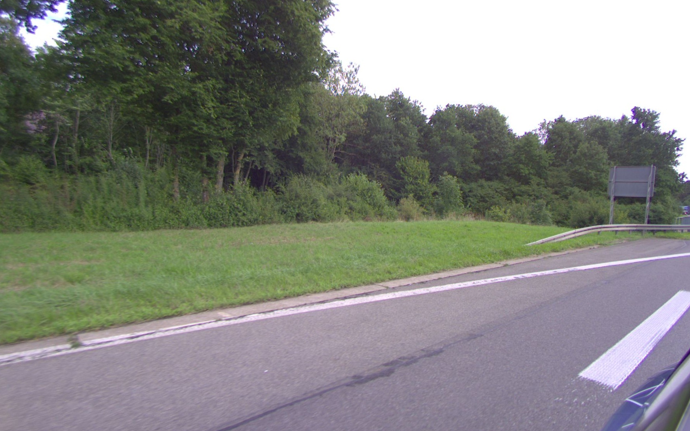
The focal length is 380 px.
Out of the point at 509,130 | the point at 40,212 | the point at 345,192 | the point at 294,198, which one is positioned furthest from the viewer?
the point at 509,130

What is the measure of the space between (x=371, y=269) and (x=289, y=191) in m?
11.2

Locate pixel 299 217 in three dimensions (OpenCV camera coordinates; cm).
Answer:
(-213, 9, 1779)

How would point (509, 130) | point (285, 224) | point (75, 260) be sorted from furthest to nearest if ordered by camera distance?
point (509, 130), point (285, 224), point (75, 260)

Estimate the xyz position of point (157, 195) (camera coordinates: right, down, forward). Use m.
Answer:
(-7.69, -0.80, 15.39)

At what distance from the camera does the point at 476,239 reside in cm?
1560

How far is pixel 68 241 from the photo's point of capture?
9929 mm

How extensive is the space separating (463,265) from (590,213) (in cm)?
2581

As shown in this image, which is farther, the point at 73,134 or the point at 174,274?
the point at 73,134

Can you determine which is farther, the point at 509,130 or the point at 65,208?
the point at 509,130

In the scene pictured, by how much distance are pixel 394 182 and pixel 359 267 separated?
46.0 metres

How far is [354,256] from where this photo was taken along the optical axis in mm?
9755

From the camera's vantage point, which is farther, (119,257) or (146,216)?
(146,216)

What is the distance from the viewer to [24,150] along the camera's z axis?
1240 inches

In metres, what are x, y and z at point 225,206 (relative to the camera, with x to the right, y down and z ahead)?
(-4.96, -0.36, 15.70)

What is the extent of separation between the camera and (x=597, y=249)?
1501 cm

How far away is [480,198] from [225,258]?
1965 inches

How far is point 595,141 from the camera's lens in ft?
176

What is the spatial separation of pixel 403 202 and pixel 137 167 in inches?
853

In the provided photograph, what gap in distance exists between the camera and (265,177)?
4461 centimetres

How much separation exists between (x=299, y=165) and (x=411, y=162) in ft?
54.7

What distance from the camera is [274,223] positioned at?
16.3m

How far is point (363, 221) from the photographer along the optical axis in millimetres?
18607
